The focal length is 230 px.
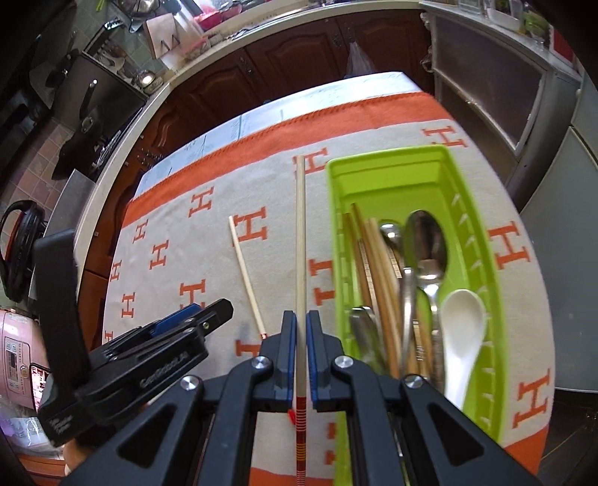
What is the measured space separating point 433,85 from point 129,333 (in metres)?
1.27

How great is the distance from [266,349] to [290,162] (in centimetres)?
24.6

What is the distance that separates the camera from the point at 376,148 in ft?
0.78

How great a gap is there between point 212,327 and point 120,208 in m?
0.56

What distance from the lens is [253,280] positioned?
231 millimetres

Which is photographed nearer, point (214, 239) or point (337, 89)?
point (214, 239)

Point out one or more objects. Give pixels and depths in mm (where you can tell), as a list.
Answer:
- pink rice cooker (18, 358)
- white ceramic spoon (461, 329): 137 mm
- lime green utensil tray (388, 175): 198 mm

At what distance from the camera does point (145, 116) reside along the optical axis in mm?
531

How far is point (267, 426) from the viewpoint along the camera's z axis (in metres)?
0.17

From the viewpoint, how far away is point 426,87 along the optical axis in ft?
2.33

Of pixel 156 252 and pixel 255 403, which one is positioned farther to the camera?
pixel 156 252

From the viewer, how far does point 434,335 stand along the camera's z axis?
0.14 metres

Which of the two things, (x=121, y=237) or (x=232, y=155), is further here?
(x=121, y=237)

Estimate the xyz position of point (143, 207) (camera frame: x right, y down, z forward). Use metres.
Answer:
(-0.336, -0.107, 0.399)

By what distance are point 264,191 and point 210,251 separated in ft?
0.33

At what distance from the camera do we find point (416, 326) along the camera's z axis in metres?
0.15

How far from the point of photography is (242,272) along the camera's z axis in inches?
9.43

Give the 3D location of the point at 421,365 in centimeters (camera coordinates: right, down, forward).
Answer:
(9.1, 8.0, 14.0)
